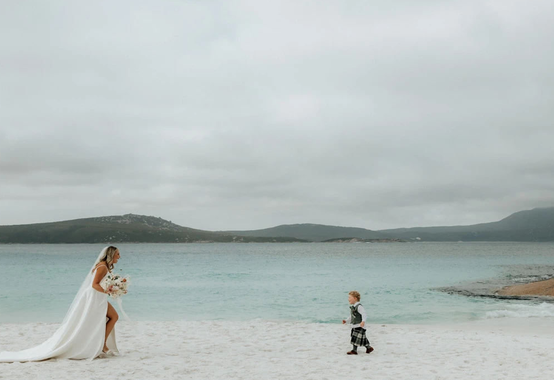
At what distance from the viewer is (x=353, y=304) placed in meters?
13.0

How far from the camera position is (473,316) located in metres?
23.0

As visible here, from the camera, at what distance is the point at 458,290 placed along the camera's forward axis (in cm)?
3546

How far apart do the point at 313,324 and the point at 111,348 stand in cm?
801

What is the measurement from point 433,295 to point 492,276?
20.3 m

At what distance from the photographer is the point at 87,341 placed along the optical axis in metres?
12.4

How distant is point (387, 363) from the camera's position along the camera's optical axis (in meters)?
11.9

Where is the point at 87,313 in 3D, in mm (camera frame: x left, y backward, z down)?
(4204, -12509, 2760)

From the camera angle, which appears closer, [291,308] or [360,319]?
[360,319]

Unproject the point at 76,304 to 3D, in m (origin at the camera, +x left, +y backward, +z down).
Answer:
(4.50, -12.63, 2.58)

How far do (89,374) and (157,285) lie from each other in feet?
118

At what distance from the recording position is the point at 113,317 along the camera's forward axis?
1278 cm

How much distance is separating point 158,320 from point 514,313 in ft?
52.1

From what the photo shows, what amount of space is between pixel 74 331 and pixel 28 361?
1.01 metres

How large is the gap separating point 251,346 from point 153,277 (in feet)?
145

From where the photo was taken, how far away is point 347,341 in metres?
15.1

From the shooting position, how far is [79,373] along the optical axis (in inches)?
435

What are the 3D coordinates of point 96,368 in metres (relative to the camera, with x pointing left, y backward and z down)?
(3.68, -11.53, 3.68)

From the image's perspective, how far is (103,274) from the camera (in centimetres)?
1231
